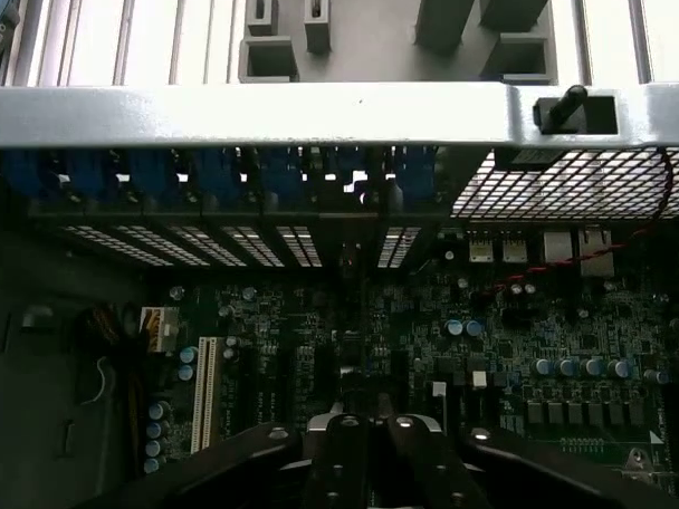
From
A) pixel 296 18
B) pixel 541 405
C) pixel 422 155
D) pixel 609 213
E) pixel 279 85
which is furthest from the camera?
pixel 296 18

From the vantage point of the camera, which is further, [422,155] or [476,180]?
[476,180]

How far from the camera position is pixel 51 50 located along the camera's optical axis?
12.24 inches

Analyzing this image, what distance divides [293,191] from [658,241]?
0.702 feet

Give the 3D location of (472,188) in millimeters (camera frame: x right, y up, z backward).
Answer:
(54, 27, -177)

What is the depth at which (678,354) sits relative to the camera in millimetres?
234

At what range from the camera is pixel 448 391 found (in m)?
0.227

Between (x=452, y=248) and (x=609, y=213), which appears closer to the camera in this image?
(x=609, y=213)

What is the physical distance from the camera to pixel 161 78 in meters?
0.305

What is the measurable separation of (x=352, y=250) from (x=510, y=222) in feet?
0.279

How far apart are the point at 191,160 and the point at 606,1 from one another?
1.067ft

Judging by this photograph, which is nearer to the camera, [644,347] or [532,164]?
[532,164]

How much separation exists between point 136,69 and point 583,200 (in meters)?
0.294

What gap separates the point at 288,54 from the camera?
10.52 inches

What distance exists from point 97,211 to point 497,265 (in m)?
0.194

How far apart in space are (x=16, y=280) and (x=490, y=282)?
217mm

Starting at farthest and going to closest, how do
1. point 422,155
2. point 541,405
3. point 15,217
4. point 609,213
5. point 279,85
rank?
point 541,405 → point 609,213 → point 15,217 → point 422,155 → point 279,85

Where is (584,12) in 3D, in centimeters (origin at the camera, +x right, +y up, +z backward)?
(17.2, 17.0, -30.5)

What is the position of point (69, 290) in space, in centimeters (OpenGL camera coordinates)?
(-11.3, -1.5, -18.3)

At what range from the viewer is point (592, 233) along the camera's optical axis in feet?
0.724

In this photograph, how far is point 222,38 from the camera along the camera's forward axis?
311 mm

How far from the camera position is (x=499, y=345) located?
0.239 meters

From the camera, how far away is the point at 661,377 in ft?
0.757
